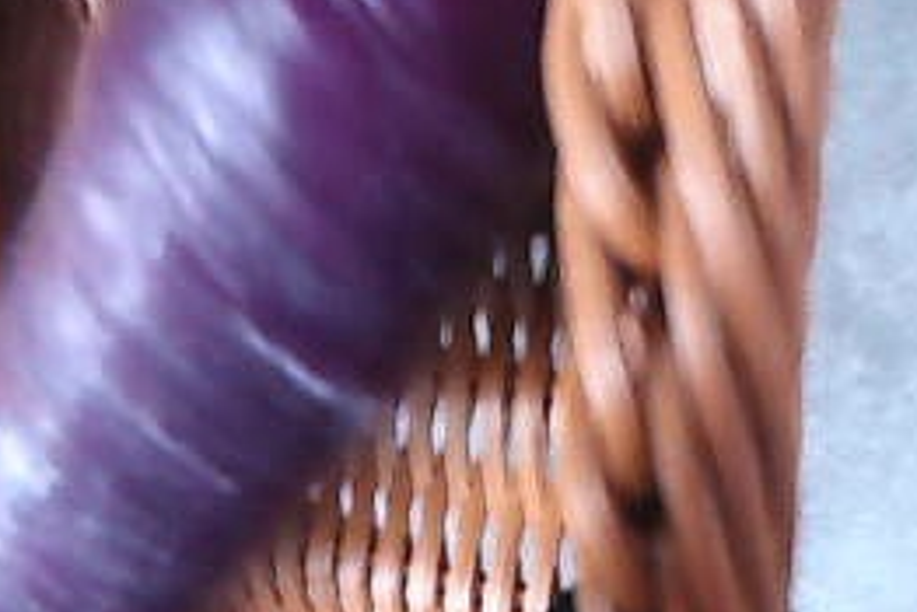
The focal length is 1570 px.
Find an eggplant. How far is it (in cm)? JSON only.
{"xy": [299, 148], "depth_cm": 12.7}
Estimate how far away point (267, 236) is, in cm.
13.1
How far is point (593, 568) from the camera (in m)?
0.094
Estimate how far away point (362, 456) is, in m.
0.176
